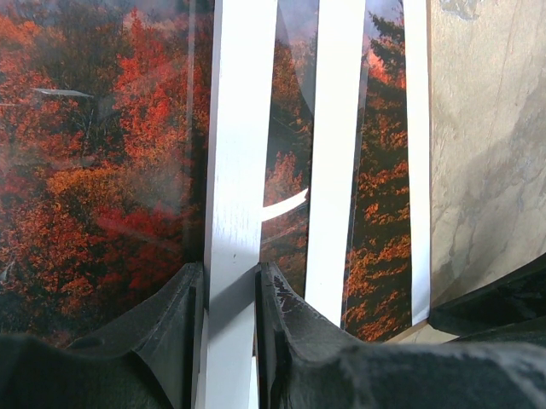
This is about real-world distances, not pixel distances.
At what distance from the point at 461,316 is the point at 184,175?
0.195m

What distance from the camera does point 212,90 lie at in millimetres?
141

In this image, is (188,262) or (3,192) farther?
(188,262)

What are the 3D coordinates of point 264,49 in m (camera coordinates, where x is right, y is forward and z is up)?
(-0.004, 0.146, 0.061)

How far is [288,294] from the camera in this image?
108 millimetres

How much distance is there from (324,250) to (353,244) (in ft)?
0.065

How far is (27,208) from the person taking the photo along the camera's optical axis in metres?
0.117

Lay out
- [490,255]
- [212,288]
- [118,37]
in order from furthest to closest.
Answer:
[490,255] > [212,288] > [118,37]

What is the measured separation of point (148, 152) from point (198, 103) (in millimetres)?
27

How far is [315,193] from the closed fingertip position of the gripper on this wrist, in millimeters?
55

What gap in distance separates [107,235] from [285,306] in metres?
0.075

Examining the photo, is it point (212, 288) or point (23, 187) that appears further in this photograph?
point (212, 288)

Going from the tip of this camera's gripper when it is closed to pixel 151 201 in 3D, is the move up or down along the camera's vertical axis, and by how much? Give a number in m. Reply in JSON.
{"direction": "up", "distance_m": 0.028}

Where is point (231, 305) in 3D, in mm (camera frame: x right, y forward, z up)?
(-17, 150, -42)

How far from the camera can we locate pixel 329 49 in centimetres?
16.4

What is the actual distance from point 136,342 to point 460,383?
2.33 inches

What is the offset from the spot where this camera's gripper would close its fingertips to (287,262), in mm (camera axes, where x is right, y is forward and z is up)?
(23, 25, -1)

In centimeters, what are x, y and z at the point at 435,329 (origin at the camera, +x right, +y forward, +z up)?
(10.6, 24.3, -8.1)

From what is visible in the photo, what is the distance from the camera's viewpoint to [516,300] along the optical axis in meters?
0.219

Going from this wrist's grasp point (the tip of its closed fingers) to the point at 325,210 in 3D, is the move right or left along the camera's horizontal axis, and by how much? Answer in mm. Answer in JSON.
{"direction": "right", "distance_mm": 42}

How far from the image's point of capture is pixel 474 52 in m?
0.218

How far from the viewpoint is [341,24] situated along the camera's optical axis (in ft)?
0.540

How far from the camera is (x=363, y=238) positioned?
0.650 feet

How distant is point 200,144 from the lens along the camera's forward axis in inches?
5.65

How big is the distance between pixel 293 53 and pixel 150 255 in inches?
4.00

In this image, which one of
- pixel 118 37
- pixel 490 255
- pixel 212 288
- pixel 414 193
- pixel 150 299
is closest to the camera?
pixel 150 299

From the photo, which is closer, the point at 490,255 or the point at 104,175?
the point at 104,175
